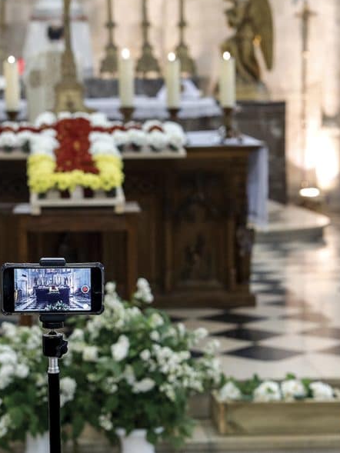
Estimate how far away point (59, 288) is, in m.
2.44
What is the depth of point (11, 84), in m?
6.92
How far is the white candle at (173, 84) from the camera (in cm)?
704.7
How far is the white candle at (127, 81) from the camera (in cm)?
704.7
